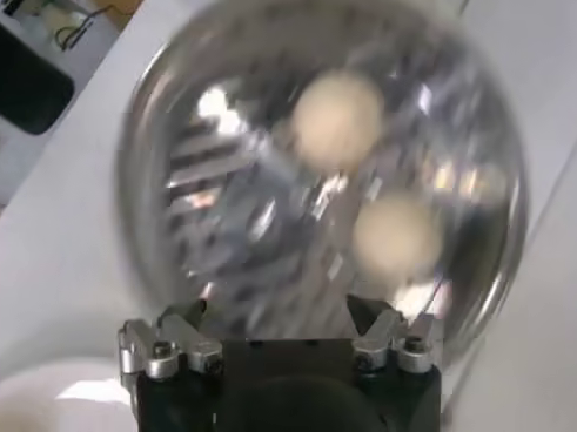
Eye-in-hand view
I'm checking: the spot at pixel [8, 240] further than 20 centimeters from the camera?
Answer: Yes
Tell me how far into the scene the spot at pixel [118, 306] sits, measured from the camera. Roughly is fine.
Answer: Its depth is about 44 centimeters.
From the camera, how far is the spot at pixel [344, 193]? Roughly is fine.
Answer: 34 centimeters from the camera.
Distance of the spot at pixel [349, 252] from the lens? Roughly is fine.
Answer: About 34 centimeters.
closer to camera: the spot at pixel [111, 229] or the spot at pixel [448, 62]?
Answer: The spot at pixel [448, 62] sits closer.
What's the z-distance of the spot at pixel [266, 321] from the camera? Roughly is fine.
Answer: Around 32 centimeters.
Distance, the spot at pixel [118, 306] to the spot at pixel [266, 321]? Roughly is fine.
Answer: Around 22 centimeters.
